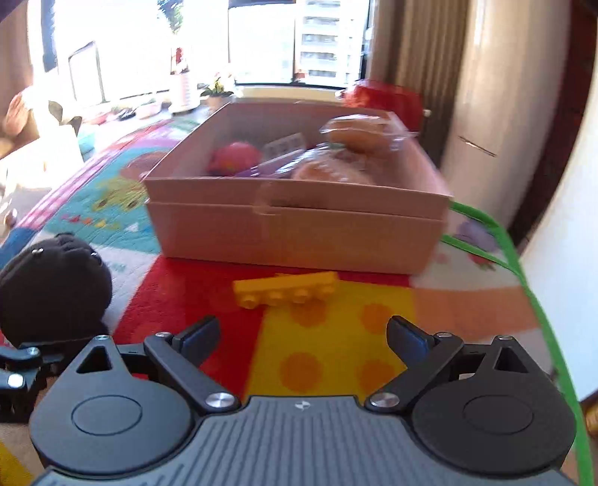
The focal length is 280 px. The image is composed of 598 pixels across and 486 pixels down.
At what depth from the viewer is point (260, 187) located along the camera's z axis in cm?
14.8

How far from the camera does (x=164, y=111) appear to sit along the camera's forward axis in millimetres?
2346

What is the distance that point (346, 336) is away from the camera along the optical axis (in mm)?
159

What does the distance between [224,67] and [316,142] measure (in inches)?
98.07

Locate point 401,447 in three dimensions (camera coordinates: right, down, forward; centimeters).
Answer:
(1.9, 3.7, 4.1)

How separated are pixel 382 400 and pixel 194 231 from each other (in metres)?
0.15

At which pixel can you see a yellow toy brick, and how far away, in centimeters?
(287, 289), 16.6 centimeters

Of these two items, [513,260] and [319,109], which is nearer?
[513,260]

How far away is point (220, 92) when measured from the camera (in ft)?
6.95

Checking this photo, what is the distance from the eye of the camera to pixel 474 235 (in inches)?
9.06

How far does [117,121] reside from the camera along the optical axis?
2312mm

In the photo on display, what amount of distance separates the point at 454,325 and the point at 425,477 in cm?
15.2

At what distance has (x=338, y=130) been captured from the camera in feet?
0.73

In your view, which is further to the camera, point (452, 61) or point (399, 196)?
point (452, 61)

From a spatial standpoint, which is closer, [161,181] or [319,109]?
[161,181]

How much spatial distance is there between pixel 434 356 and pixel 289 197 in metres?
0.11

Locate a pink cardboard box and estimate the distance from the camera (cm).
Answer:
(299, 232), 16.7 cm

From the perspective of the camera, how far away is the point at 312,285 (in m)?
0.17

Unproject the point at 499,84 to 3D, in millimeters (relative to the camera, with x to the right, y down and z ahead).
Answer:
(530, -458, 508)
